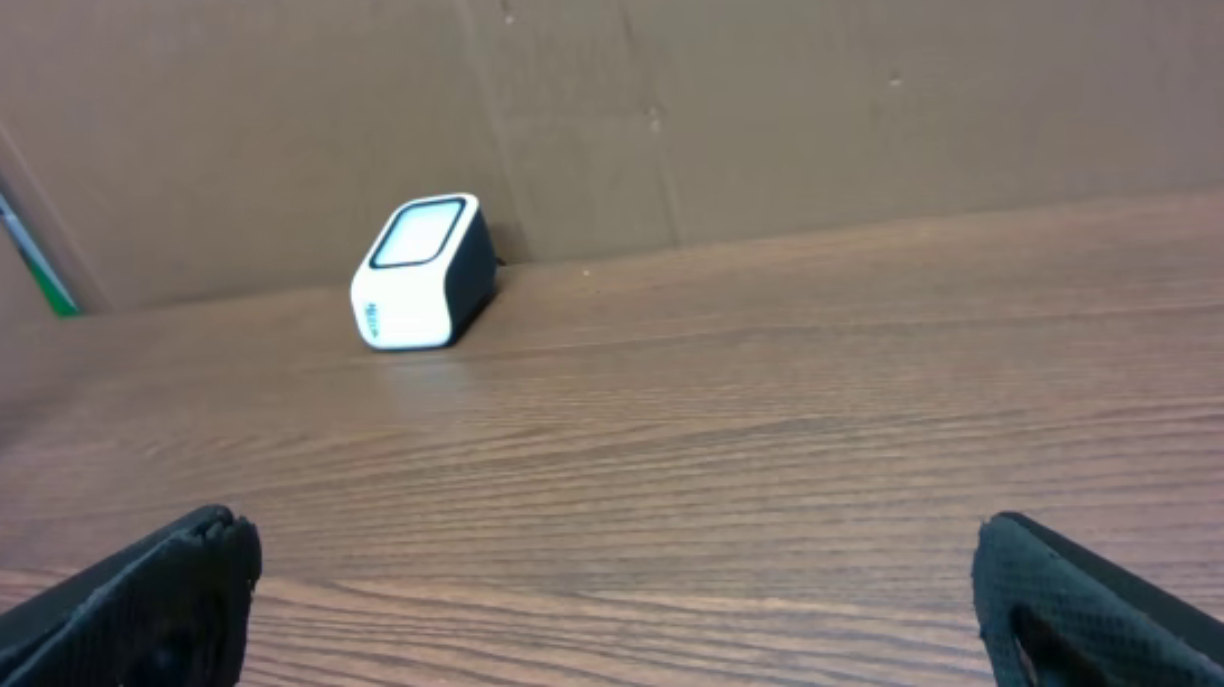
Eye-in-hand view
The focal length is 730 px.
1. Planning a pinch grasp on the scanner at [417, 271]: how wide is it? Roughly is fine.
About 12 cm, judging by the image.
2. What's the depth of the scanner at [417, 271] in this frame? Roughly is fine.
Maybe 57 cm.
